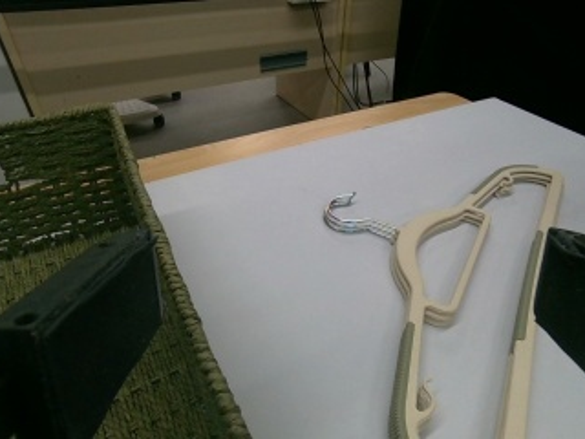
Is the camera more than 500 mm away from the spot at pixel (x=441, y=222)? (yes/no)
No.
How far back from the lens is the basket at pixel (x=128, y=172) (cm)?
26.3 cm.
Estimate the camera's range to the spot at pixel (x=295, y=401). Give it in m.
0.258 m.
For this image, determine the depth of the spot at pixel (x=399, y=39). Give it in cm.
152.4 cm.
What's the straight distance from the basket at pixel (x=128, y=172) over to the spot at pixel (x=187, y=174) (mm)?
212 mm.
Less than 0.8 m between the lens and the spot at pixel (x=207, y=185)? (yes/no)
Yes.
